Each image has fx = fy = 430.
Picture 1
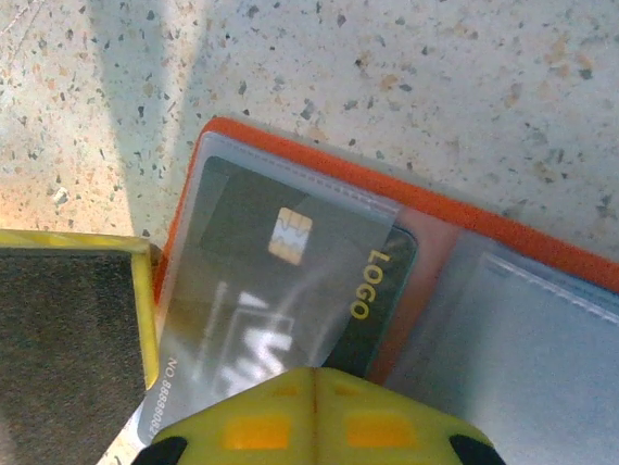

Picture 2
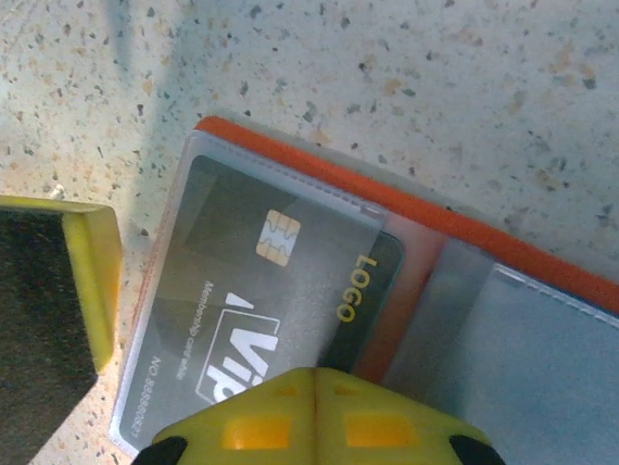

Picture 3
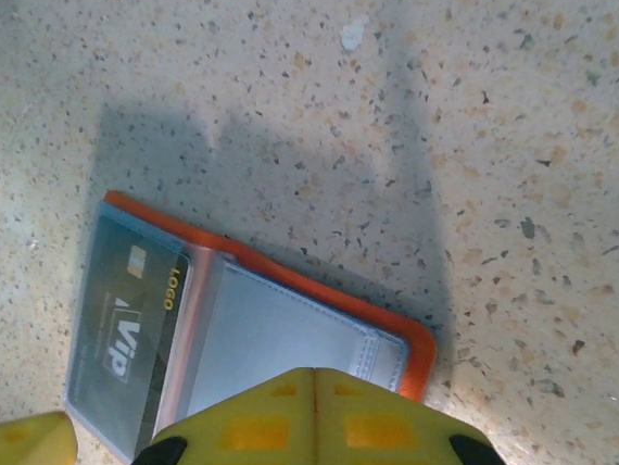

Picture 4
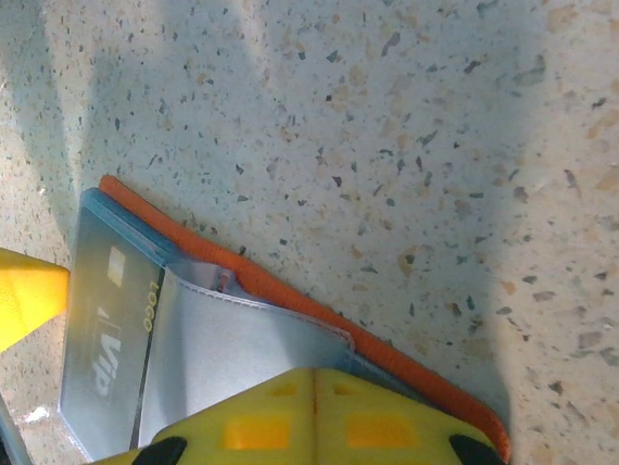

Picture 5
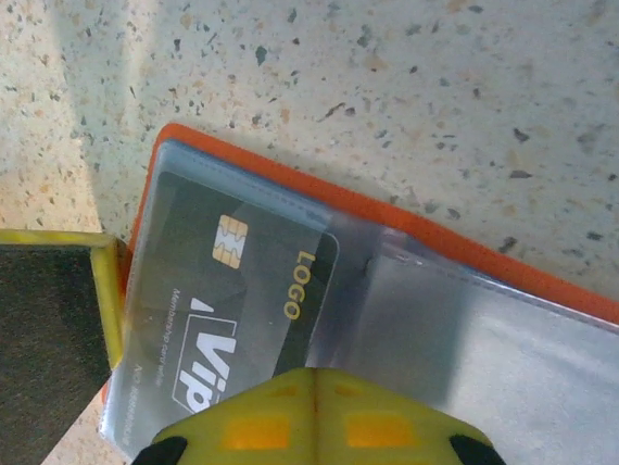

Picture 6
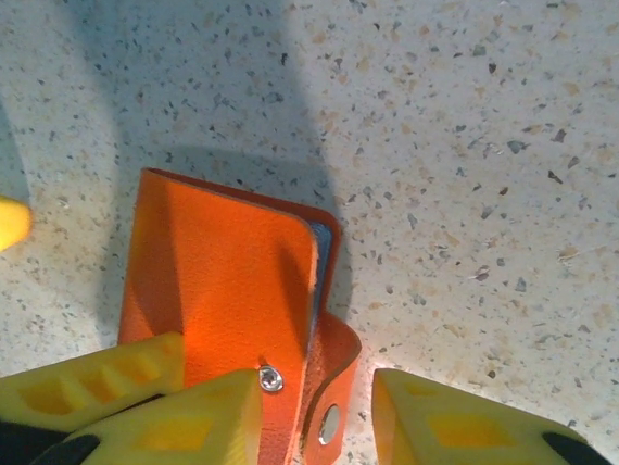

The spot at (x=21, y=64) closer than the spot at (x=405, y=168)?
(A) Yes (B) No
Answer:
B
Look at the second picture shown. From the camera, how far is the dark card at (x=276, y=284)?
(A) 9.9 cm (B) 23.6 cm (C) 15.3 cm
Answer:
A
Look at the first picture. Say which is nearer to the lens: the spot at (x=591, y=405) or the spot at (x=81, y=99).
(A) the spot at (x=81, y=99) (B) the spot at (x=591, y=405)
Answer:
B
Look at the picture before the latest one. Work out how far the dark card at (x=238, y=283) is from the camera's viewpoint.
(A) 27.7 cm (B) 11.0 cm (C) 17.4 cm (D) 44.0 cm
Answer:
B
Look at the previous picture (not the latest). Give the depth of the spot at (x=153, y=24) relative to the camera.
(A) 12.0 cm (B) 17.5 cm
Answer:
A
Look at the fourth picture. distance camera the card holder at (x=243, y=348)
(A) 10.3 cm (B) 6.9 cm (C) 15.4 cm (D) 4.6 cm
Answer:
A
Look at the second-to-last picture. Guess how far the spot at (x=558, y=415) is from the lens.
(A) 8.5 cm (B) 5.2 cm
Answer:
A
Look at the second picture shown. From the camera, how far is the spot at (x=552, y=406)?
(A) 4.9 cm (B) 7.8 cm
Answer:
B
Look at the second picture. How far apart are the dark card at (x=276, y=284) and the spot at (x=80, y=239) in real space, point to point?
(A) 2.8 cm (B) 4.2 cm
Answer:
B
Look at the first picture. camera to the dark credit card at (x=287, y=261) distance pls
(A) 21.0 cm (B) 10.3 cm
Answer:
B
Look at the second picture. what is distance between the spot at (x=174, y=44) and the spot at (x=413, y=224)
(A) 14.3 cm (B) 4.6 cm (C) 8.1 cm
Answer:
C
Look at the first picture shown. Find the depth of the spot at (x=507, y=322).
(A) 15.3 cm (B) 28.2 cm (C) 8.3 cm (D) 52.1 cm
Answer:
C
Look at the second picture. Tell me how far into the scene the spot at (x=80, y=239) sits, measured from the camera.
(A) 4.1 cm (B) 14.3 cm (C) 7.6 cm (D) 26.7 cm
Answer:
C
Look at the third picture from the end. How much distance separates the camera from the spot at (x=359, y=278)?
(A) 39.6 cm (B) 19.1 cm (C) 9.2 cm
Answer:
C
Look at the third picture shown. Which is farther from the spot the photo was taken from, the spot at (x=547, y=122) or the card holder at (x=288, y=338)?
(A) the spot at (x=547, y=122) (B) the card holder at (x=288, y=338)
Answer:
B
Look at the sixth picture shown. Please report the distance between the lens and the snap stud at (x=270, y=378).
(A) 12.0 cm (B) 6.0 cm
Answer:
A
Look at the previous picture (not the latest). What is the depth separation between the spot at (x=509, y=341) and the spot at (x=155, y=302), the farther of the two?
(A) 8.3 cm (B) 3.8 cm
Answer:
B
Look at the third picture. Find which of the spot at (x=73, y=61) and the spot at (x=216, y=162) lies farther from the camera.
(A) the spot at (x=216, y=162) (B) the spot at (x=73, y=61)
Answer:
B
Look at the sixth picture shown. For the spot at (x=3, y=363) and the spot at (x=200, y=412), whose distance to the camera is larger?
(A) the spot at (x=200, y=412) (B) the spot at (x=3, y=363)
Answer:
B
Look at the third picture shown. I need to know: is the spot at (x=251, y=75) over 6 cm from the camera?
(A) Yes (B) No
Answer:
A
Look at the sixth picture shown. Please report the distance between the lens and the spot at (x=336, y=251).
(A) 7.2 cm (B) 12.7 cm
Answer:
B
